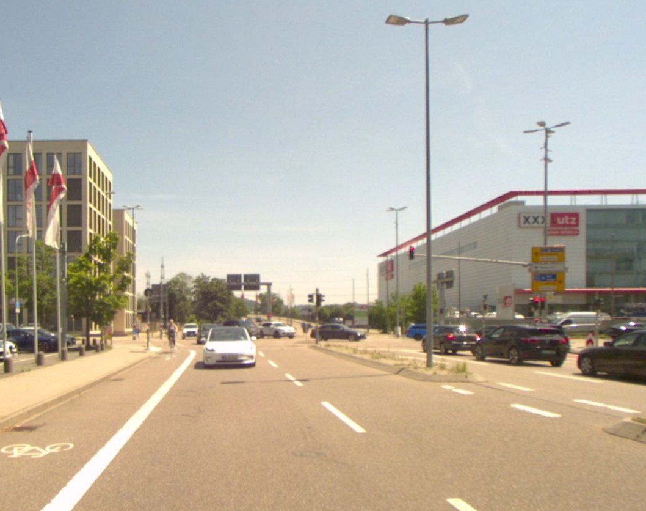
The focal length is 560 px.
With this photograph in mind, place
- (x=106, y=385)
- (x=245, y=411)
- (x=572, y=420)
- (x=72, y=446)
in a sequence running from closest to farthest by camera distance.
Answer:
(x=72, y=446) < (x=572, y=420) < (x=245, y=411) < (x=106, y=385)

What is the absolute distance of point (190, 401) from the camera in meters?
11.5

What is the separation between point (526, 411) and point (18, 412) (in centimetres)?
914

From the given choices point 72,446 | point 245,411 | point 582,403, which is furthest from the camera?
point 582,403

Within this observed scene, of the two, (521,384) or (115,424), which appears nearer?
(115,424)

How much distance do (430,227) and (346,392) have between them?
603 cm

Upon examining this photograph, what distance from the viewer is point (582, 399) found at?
12.4 meters

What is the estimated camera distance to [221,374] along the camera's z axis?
17229mm

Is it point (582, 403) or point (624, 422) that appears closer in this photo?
point (624, 422)

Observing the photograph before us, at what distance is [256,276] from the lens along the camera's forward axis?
2389 inches

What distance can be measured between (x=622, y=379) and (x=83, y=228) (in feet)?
223

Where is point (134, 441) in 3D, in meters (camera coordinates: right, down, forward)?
(-2.76, 2.68, 7.46)

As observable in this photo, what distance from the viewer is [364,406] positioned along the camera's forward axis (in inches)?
427

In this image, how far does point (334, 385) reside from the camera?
561 inches

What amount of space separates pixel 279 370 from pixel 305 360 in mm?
3986

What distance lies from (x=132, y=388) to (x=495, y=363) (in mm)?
14825

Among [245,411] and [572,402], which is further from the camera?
[572,402]

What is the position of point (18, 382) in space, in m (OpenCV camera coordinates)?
(-8.18, 3.32, 13.36)

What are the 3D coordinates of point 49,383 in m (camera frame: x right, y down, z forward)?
(-7.34, 3.36, 13.48)

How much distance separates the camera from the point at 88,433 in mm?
7969

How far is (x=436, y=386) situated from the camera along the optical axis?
14.0 meters

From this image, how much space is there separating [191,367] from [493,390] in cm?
1107

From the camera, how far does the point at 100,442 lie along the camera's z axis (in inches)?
290
